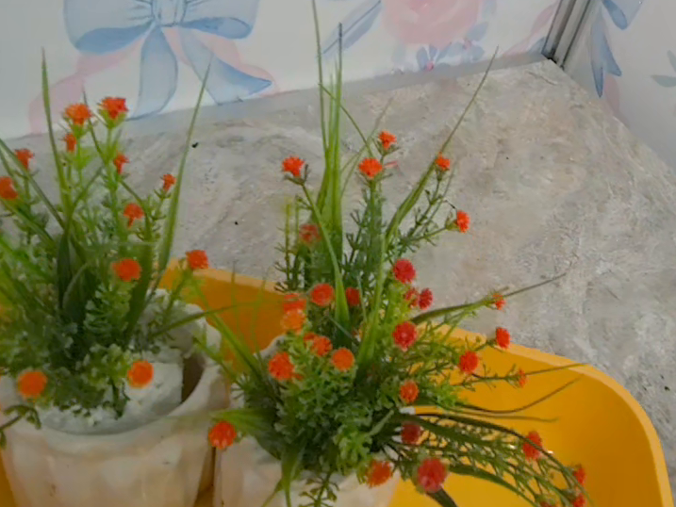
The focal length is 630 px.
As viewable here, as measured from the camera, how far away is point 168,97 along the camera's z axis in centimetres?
58.6

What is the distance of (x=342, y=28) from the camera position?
2.056ft

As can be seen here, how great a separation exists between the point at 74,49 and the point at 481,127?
34.4 centimetres

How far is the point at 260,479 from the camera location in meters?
0.302

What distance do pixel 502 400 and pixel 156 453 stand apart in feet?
0.592

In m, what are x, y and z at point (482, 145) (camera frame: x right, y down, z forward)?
(0.145, -0.101, 0.619)

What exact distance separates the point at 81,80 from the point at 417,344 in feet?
1.249

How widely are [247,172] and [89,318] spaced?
0.891 ft

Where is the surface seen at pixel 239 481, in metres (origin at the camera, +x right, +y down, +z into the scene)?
(-0.038, 0.095, 0.313)

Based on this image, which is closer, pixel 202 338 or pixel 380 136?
pixel 202 338

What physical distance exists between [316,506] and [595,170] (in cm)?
48.7

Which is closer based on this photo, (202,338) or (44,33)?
(202,338)

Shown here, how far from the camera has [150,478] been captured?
1.032 ft

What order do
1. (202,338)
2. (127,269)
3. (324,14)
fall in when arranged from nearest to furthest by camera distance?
(127,269) → (202,338) → (324,14)

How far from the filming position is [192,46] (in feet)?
1.852

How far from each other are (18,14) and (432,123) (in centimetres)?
32.6

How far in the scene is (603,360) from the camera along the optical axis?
46.3 cm

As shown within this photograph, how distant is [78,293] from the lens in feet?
0.938

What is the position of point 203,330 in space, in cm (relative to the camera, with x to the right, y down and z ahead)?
(-5.8, 3.4, 33.5)

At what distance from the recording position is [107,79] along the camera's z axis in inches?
21.69

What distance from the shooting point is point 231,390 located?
324 millimetres

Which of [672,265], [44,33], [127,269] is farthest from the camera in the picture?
[672,265]

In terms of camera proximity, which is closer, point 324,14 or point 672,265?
point 672,265
